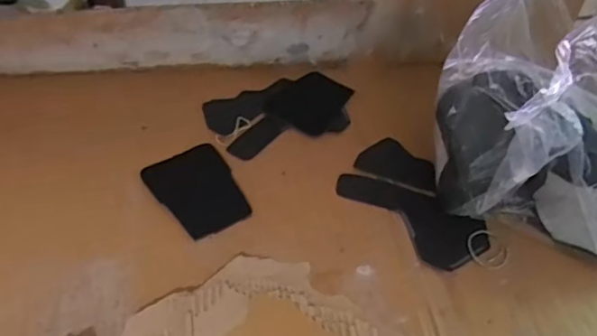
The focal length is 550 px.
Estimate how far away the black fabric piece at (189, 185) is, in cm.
66.9
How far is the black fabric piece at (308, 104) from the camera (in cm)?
80.0
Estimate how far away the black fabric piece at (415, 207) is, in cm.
68.3
